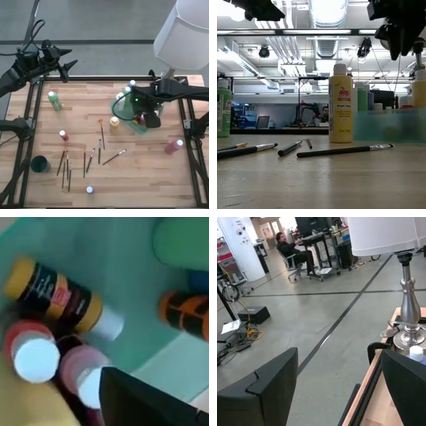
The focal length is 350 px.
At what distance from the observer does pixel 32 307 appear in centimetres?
26.4

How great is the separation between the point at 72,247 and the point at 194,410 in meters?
0.23

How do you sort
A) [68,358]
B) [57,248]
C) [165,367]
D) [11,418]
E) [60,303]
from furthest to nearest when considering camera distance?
1. [165,367]
2. [57,248]
3. [60,303]
4. [68,358]
5. [11,418]

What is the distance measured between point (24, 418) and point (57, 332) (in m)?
0.12

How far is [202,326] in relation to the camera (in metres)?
0.28

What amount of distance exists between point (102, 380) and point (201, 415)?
3.5 cm

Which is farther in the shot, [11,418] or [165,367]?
[165,367]

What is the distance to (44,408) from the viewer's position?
0.598ft

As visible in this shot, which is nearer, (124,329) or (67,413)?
(67,413)

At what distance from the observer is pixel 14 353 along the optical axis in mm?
197

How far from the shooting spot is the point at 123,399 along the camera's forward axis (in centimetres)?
9.4

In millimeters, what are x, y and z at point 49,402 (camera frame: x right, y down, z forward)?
(-30, 45, 190)

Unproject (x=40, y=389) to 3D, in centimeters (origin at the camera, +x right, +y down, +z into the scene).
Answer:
(-3.7, 4.0, 20.4)

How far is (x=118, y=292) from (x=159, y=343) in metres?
0.07

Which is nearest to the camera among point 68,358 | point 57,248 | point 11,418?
point 11,418

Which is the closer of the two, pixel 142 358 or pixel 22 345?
pixel 22 345

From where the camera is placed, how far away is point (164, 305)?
0.32m

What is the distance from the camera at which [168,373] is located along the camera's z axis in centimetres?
35.2

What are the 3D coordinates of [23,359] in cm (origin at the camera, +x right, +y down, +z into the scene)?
(-4.6, 2.2, 19.5)

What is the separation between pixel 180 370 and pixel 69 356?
153mm

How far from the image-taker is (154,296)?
0.33 meters

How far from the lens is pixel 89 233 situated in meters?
0.30

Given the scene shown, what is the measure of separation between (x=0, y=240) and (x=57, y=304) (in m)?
0.07
